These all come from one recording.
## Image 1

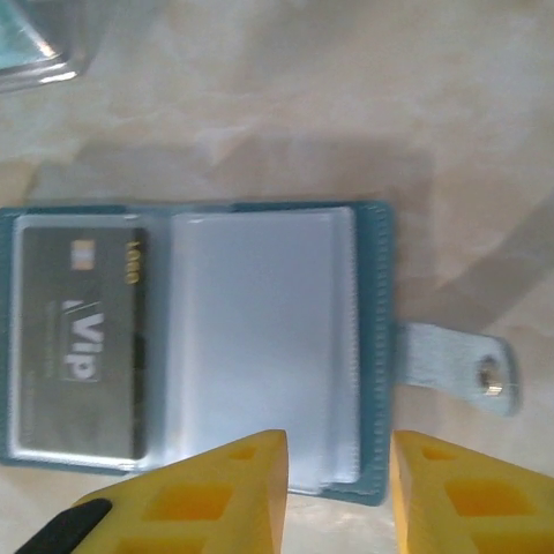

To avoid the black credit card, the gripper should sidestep right.
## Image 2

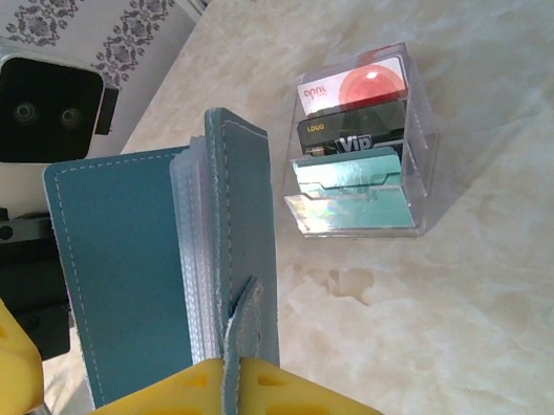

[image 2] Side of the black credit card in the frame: right.
